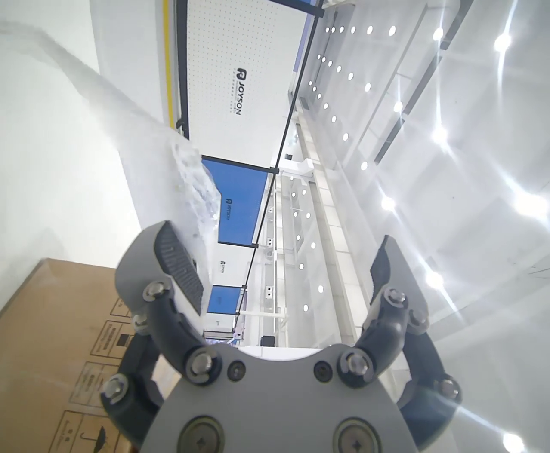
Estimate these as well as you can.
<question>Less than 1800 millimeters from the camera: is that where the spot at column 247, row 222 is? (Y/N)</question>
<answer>N</answer>
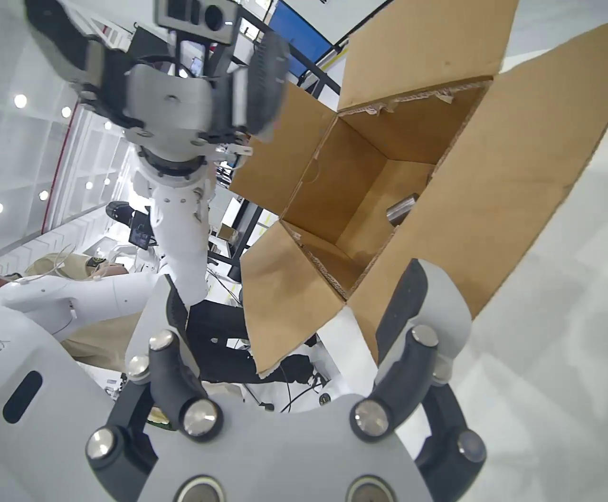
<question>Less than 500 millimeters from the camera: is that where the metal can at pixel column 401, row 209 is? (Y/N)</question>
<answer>Y</answer>
